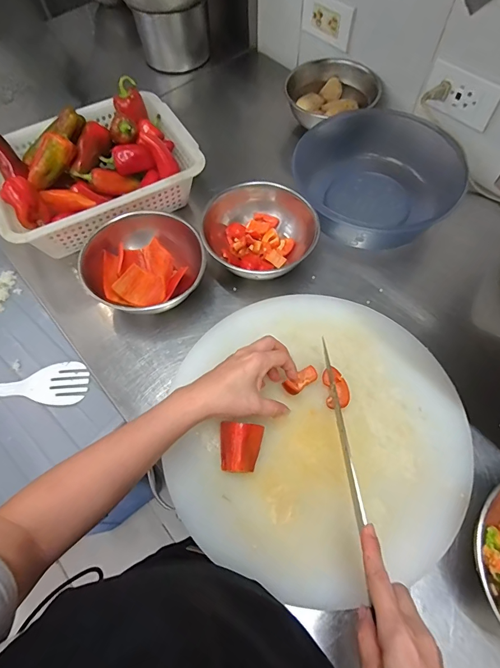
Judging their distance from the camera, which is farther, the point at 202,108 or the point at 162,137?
the point at 202,108

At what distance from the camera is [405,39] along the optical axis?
24.58 inches

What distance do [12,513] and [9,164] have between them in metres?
0.529

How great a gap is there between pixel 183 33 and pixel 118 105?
1.148 ft

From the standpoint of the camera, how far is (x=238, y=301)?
576 mm

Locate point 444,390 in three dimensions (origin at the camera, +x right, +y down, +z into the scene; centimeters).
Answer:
(25.2, 7.4, 48.9)

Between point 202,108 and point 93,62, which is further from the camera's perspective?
point 93,62

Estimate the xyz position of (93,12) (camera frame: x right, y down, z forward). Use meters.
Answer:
(-0.441, -0.907, 1.066)

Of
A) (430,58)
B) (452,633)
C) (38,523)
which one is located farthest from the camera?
(430,58)

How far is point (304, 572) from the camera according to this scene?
39.2 cm

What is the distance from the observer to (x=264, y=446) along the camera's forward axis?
1.503ft

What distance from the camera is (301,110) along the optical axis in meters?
0.704

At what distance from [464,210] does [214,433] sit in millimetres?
576

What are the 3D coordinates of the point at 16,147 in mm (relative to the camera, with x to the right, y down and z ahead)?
(-384, -306, 621)

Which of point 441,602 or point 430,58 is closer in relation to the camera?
point 441,602

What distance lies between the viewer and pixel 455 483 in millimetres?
430

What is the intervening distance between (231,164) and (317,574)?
914 mm

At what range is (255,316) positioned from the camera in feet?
1.749

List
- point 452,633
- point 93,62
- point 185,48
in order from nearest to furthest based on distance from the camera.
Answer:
point 452,633 → point 185,48 → point 93,62

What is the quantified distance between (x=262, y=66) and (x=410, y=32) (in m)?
0.400

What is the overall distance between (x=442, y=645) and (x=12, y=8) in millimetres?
1953

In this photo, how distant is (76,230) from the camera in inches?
22.13

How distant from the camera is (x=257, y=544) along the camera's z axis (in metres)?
0.408
